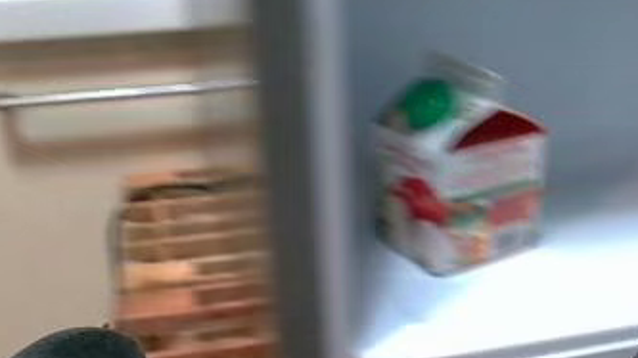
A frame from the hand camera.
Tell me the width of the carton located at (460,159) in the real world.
9.0 cm
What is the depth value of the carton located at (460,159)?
40.5 cm
